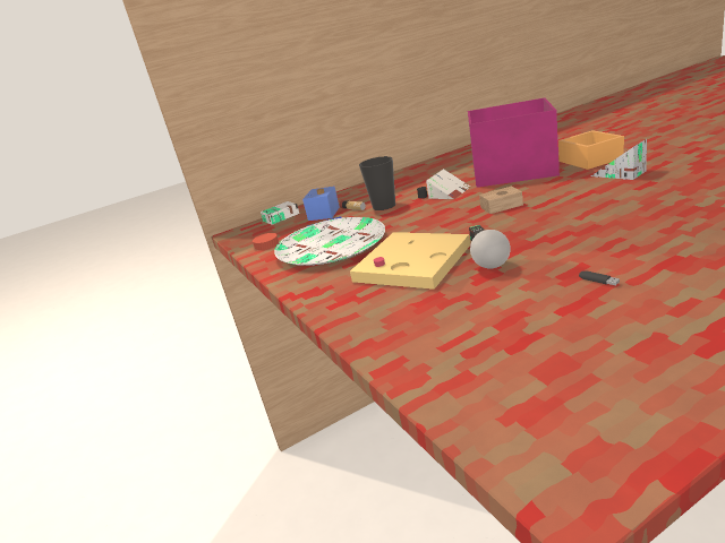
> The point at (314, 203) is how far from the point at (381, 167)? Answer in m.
0.17
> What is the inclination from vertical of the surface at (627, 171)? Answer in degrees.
0
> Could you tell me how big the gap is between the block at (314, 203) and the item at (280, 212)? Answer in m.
0.04
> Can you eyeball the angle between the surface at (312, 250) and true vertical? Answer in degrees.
90
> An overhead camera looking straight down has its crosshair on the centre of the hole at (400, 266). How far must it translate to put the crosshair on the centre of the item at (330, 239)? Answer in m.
0.23
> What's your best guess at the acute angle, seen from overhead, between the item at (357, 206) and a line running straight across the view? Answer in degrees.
41
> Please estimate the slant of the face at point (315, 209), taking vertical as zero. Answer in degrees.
0
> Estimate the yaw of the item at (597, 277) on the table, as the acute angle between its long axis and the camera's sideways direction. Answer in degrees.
48
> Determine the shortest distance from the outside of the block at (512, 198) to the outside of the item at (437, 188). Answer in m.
0.09
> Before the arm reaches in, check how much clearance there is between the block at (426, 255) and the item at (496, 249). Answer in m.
0.03
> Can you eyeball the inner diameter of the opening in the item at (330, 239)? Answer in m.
0.21
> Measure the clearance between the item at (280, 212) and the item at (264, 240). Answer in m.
0.09
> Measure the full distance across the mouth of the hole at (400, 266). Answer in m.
0.03
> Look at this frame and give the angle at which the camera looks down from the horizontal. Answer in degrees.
25
